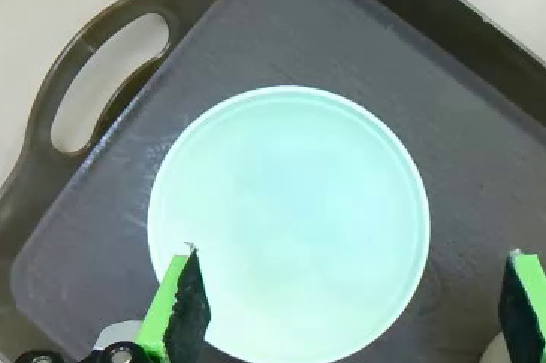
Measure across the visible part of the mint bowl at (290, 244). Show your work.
Actual size ≈ 11.2 cm
Edges: (200, 115), (380, 333)
Size in pixels = √((380 − 200)² + (333 − 115)²) = 283 px
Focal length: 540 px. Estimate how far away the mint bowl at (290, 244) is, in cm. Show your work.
Depth = focal length × actual size ÷ size in pixels = 540 × 11.2 ÷ 283 = 21.4 cm
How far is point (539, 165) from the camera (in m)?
0.28
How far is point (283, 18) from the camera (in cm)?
27.7
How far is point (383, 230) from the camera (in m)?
0.22
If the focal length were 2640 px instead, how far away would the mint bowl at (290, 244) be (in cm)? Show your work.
Depth = focal length × actual size ÷ size in pixels = 2640 × 11.2 ÷ 283 = 104.5 cm
